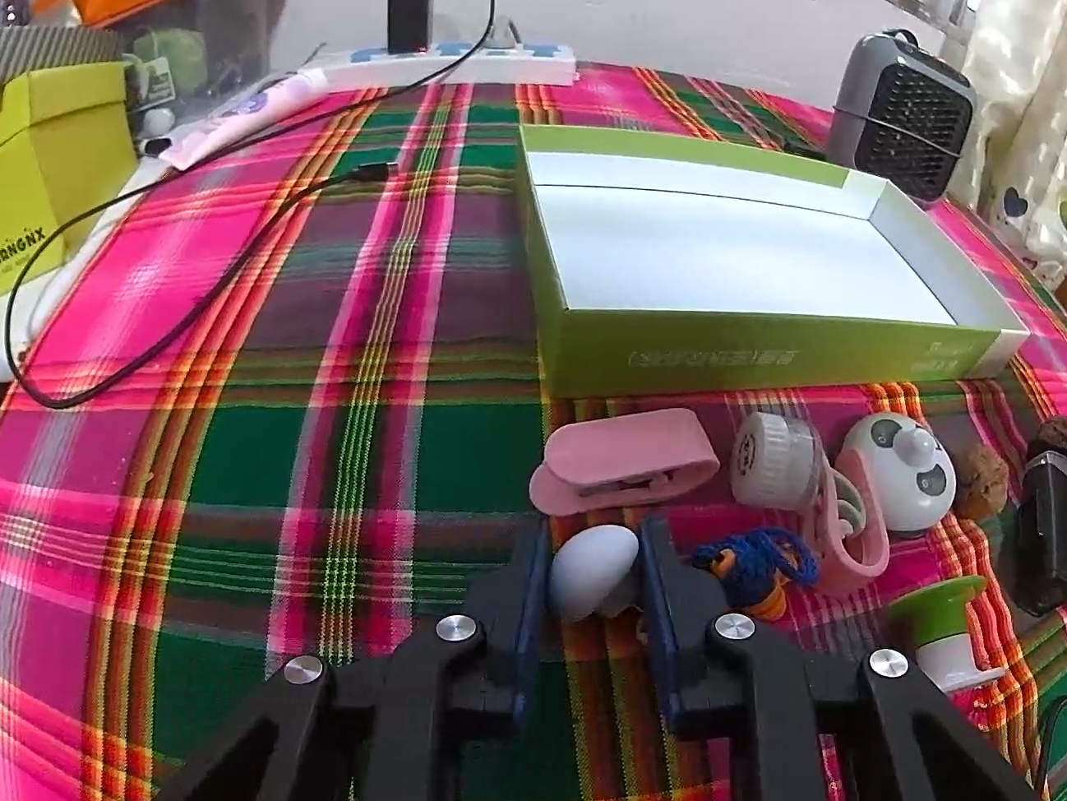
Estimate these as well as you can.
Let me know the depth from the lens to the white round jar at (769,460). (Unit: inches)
5.0in
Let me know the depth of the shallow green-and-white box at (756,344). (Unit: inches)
5.9in
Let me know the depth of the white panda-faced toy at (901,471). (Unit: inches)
5.4in
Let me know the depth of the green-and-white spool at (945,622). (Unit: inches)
3.9in
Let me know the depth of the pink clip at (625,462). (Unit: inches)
4.8in
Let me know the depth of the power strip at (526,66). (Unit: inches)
14.3in
